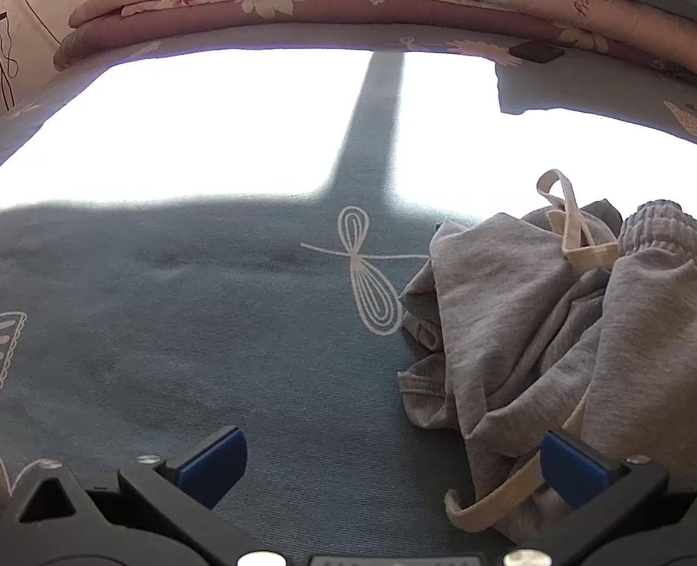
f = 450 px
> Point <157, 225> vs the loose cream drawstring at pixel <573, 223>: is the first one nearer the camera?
no
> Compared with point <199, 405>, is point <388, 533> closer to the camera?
yes
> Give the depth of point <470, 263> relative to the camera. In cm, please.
26.6
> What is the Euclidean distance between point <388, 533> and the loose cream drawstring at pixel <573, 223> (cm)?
22.8
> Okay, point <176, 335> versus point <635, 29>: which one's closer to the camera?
point <176, 335>
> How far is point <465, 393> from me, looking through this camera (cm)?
21.0
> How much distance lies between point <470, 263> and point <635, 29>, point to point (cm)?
91.4
